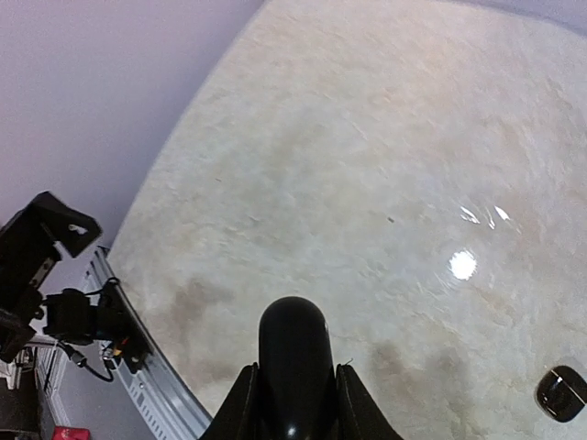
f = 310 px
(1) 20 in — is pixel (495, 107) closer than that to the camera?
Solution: Yes
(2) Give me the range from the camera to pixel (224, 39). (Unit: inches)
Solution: 24.2 in
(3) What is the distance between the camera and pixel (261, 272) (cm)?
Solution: 38.5 cm
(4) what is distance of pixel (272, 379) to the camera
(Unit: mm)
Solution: 80 mm
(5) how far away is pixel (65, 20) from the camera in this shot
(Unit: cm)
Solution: 36.1 cm
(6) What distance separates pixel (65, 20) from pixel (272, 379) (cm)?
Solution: 61.6 cm
